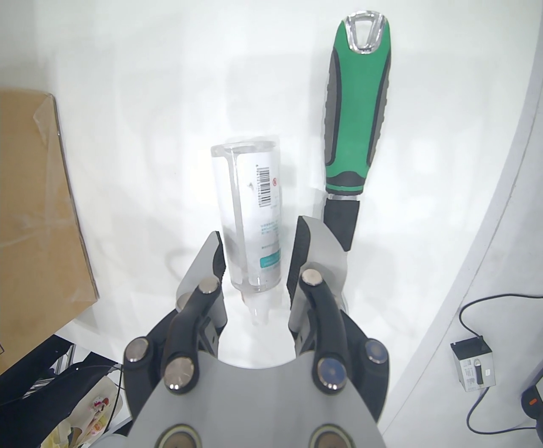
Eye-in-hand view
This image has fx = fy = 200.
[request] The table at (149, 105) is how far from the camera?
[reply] Approx. 14.8 cm
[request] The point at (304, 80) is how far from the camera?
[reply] Approx. 11.8 cm
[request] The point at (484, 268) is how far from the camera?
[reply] Approx. 66.8 cm
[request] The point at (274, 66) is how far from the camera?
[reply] Approx. 11.9 cm
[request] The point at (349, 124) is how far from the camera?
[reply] Approx. 10.0 cm
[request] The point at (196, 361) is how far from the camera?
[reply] Approx. 6.1 cm
